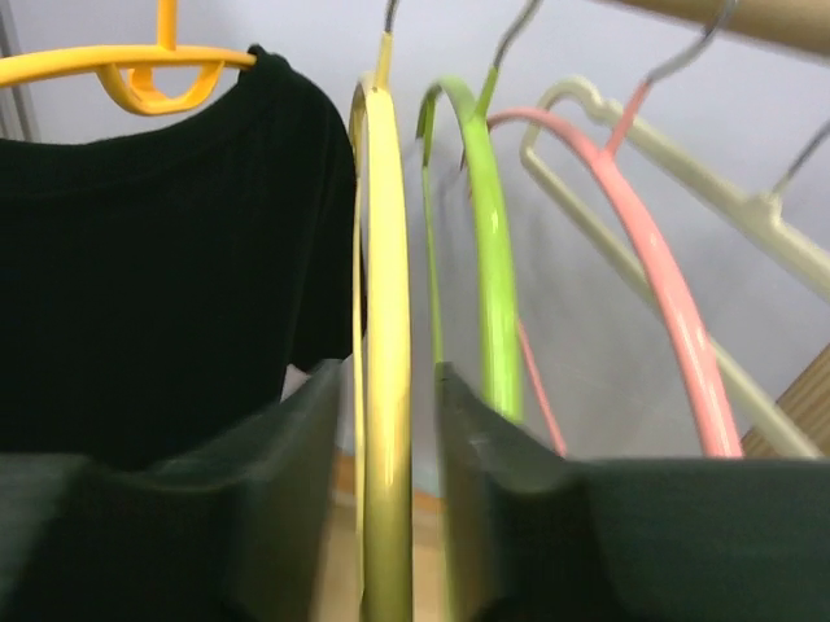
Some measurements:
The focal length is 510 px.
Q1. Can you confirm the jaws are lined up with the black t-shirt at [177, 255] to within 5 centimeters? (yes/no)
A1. no

